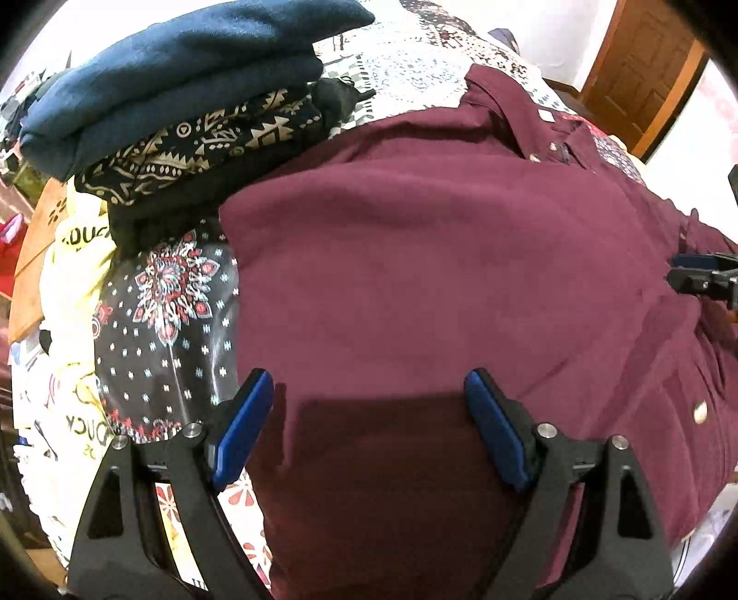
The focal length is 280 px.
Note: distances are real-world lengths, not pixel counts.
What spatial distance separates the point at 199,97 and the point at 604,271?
265 millimetres

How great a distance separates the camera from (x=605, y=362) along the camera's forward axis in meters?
0.10

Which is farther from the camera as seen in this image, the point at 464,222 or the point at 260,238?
the point at 260,238

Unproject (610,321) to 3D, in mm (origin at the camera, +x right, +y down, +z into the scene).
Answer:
(119, 12, 104)

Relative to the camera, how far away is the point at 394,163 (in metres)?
0.18

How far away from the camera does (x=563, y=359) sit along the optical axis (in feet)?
0.33

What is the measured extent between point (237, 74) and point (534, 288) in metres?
0.20

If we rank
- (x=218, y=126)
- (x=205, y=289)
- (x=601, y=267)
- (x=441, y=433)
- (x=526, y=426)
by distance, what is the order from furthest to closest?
(x=205, y=289) > (x=218, y=126) > (x=601, y=267) > (x=441, y=433) > (x=526, y=426)

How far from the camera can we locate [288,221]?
0.17 m

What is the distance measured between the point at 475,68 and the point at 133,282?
0.38 metres

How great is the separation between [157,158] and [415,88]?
0.26m

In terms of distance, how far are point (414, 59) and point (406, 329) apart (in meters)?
0.35

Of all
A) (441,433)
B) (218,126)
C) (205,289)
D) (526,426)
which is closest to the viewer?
(526,426)

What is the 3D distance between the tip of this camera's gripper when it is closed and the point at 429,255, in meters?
0.06

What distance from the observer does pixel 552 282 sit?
0.391 ft

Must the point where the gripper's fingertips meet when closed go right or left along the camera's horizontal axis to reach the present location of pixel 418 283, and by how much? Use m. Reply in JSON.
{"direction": "right", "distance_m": 0.022}

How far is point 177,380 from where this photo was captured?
0.16 m

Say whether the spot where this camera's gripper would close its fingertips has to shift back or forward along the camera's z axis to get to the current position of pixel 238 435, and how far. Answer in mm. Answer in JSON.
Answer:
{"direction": "back", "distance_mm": 57}

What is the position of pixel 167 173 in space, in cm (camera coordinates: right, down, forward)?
(-15.9, -9.8, 16.3)

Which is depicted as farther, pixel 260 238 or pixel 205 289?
pixel 205 289

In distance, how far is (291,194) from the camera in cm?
16.8

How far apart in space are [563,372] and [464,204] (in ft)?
0.35

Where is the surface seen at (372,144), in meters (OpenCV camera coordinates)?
(0.001, -0.118, 0.196)

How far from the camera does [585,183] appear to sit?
7.15 inches

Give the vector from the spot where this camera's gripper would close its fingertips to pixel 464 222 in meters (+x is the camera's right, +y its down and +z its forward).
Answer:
(0.051, -0.076, 0.016)

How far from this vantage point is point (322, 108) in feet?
0.65
